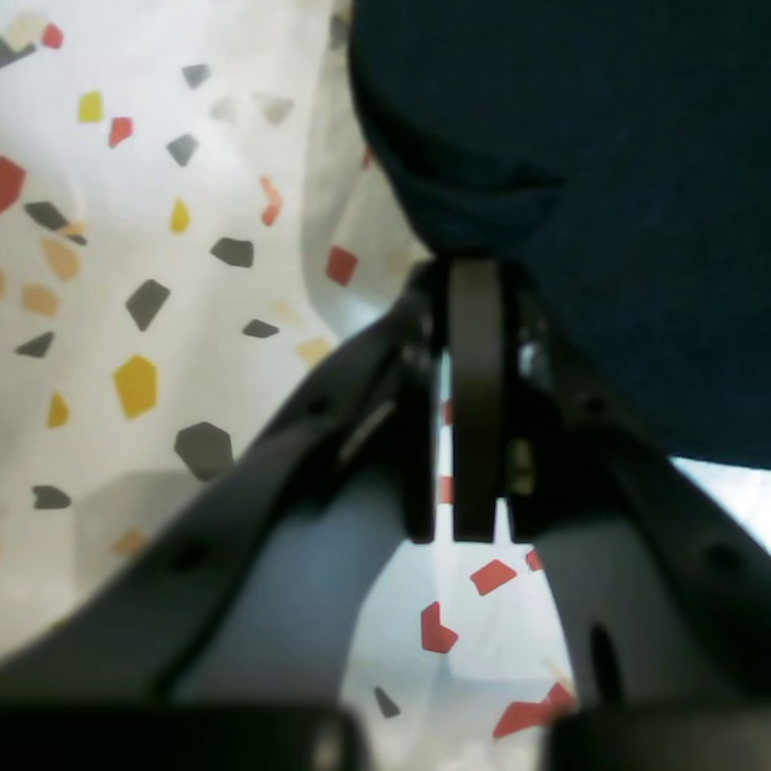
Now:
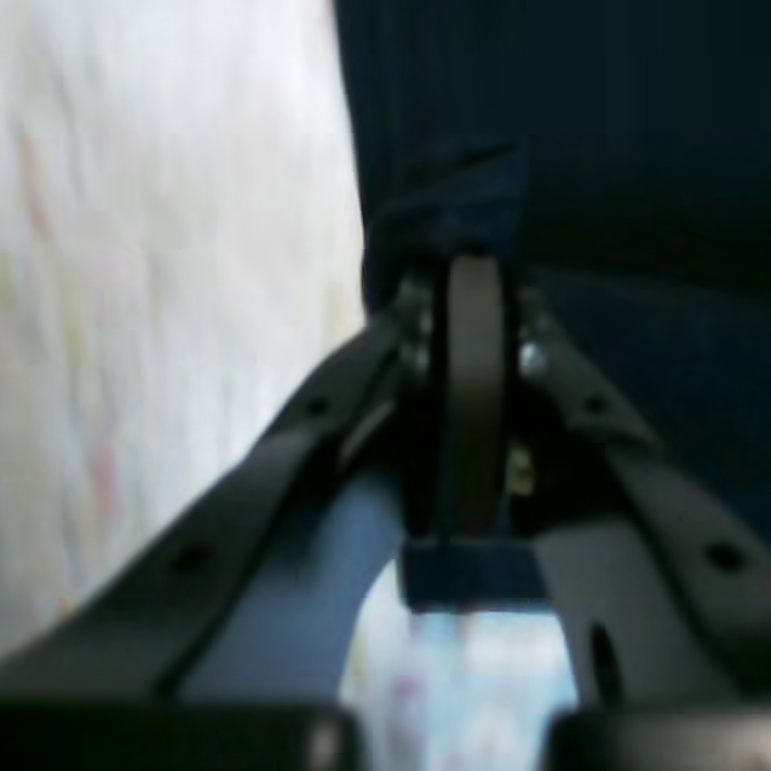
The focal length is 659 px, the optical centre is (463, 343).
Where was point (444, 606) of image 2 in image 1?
hidden
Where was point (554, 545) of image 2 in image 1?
on the gripper
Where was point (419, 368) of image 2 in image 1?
on the gripper
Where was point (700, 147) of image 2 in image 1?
out of view
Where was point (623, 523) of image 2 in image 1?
on the gripper
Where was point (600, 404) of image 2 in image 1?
on the gripper
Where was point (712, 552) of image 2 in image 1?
on the gripper
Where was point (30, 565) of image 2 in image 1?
out of view
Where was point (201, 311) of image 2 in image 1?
out of view
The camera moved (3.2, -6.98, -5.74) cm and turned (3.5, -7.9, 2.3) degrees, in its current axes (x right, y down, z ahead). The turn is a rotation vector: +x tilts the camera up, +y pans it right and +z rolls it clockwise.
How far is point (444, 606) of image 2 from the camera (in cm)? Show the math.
Same point in image 1: hidden, so can't triangulate
Depth by eye ~ 22.0 cm
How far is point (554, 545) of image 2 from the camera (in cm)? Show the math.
Same point in image 1: it moves with the camera, so can't triangulate
Depth by eye ~ 9.6 cm
